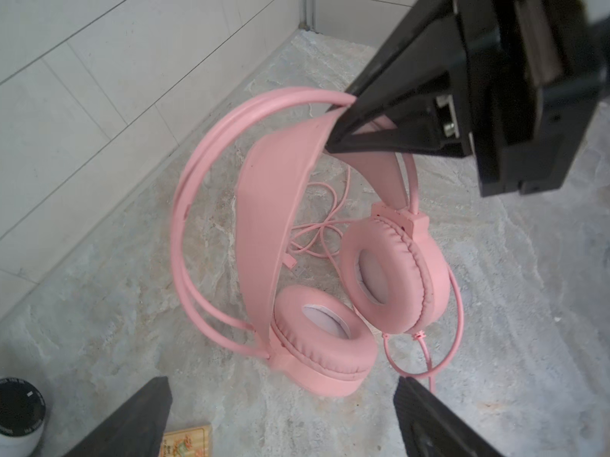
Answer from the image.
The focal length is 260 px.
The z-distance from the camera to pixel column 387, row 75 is 12.5 centimetres.
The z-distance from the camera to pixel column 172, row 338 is 31.8 centimetres.
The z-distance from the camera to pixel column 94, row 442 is 5.4 centimetres.
